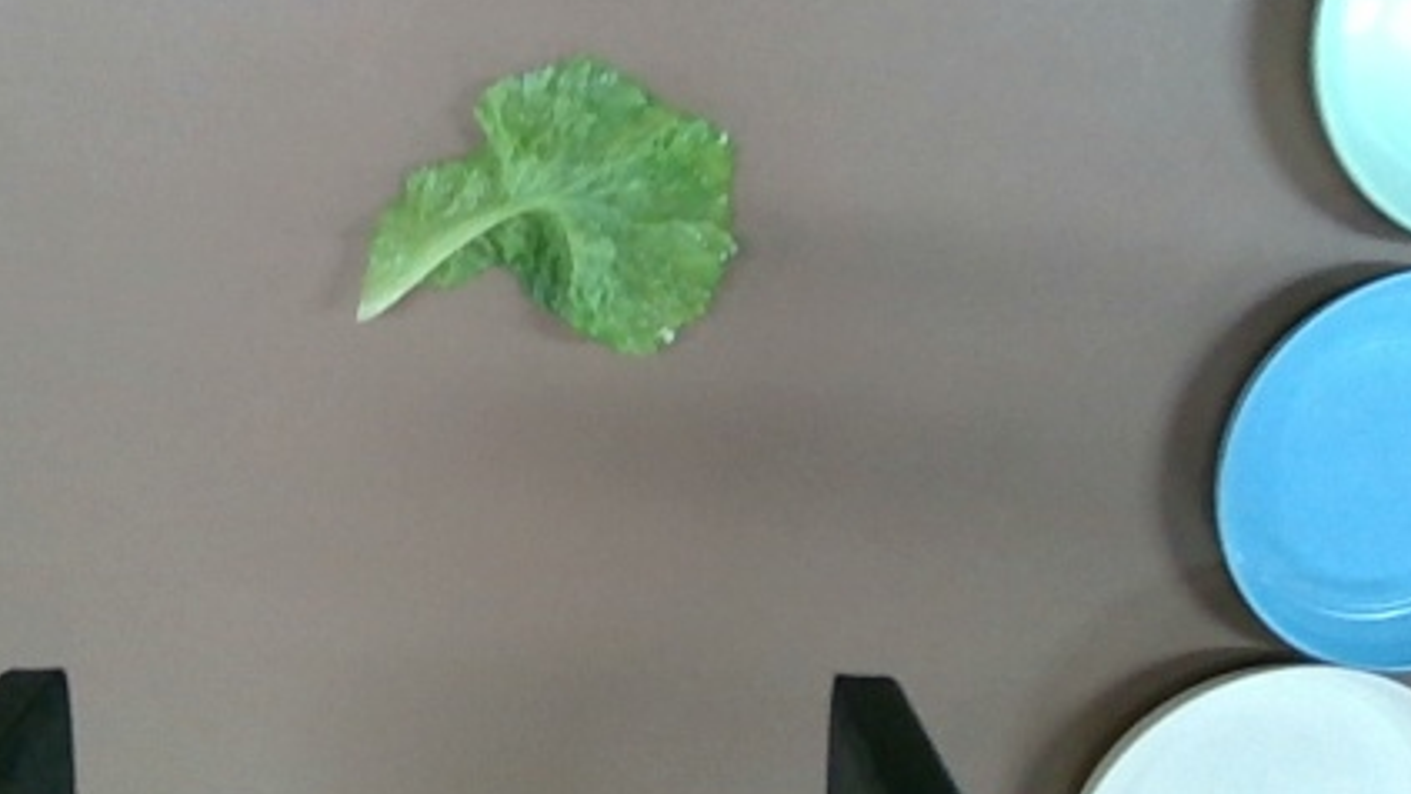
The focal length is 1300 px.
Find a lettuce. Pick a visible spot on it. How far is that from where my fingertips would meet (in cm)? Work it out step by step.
Where the fingertips would meet: pixel (450, 749), depth ≈ 16.4 cm
Lettuce: pixel (598, 195), depth ≈ 55.4 cm
Forward = object depth - fingertip depth = 55.4 - 16.4 = 39.0 cm
Right of the fingertips ≈ 3.9 cm
Down from the fingertips ≈ -9.0 cm
Distance = √(forward² + right² + down²) = √(39.0² + 3.9² + (-9.0)²) = 40.2 cm
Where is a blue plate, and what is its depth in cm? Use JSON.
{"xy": [1405, 445], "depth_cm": 61.8}
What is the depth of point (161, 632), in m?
0.594
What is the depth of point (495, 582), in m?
0.602
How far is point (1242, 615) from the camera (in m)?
0.635
